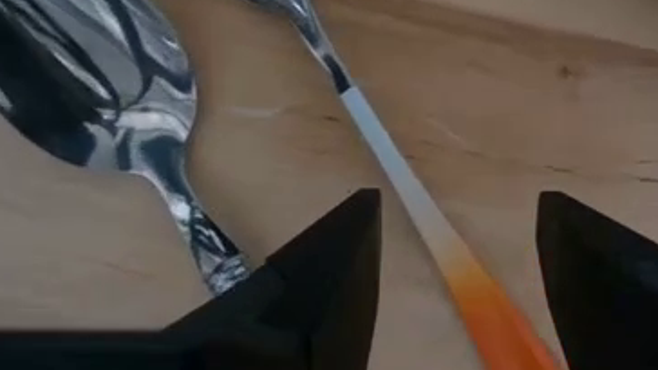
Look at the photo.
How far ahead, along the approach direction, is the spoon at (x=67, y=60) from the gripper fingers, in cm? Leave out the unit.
2.1

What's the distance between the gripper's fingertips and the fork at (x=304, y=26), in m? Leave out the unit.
0.058

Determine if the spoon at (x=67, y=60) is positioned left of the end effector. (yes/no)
yes

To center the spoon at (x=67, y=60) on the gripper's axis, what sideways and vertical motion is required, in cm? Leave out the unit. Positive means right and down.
[-8.2, -2.6]

